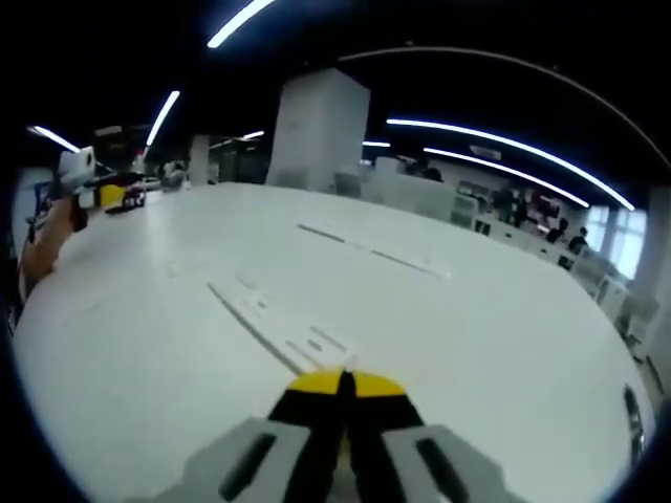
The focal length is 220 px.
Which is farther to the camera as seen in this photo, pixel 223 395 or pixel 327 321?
pixel 327 321

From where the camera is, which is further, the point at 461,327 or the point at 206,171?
the point at 206,171

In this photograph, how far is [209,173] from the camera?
4124 millimetres

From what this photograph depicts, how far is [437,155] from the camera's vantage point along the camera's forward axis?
12.667 ft

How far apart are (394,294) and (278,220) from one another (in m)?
0.299

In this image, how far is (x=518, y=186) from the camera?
3.150 m

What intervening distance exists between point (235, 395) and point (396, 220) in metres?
0.568

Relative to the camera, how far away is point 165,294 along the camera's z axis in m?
0.155

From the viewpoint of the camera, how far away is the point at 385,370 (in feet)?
0.427

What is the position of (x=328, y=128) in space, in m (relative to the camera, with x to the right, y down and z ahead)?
(-0.215, -1.953, 2.770)

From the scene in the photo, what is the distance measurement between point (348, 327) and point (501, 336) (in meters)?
0.154

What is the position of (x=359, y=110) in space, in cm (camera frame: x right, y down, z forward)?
(26.4, -257.8, 308.0)

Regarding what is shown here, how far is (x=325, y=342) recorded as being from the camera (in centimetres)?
14.8

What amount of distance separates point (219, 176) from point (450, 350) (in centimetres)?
539.4

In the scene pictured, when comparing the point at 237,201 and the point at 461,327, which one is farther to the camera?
the point at 237,201

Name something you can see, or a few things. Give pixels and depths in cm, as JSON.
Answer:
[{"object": "long white cover strip", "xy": [267, 320], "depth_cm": 15.9}, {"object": "table", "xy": [503, 314], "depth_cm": 20.4}]

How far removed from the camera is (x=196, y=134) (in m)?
3.480

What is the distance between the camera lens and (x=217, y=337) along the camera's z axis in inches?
5.11
